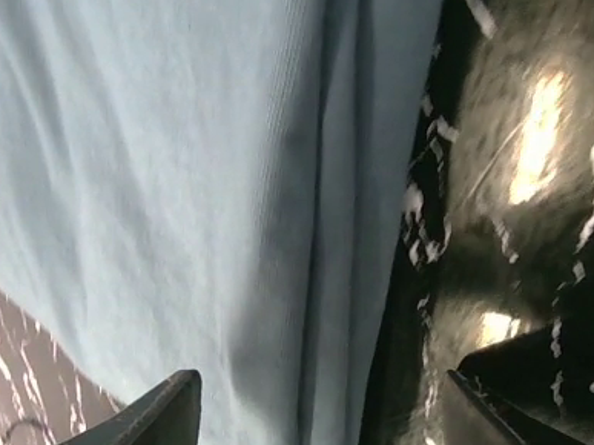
Distance of the cloth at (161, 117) from the gripper fingertips in metres? Just the number.
Answer: 0.077
